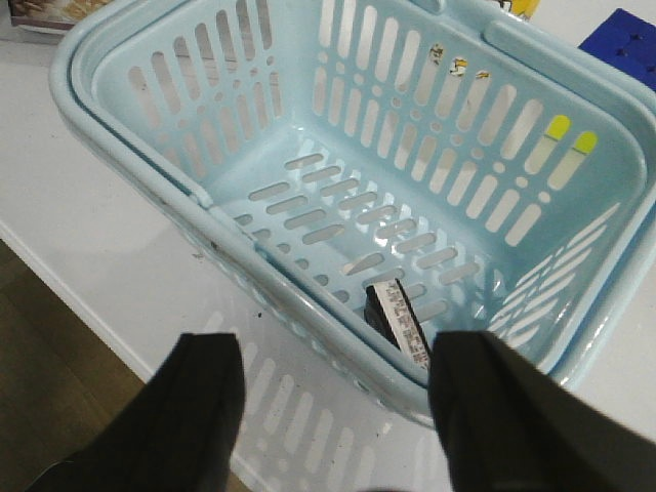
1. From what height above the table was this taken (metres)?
0.389 meters
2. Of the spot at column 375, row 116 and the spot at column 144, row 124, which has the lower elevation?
The spot at column 375, row 116
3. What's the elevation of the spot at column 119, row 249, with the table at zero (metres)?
0.000 meters
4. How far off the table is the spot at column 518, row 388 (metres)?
0.299 meters
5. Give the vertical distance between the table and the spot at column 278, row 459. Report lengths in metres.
0.000 meters
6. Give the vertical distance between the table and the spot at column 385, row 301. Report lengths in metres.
0.063 meters
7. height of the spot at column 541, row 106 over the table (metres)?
0.154 meters
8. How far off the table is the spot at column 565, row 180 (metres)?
0.117 meters
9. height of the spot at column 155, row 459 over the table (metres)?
0.305 meters
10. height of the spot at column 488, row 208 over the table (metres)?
0.051 meters
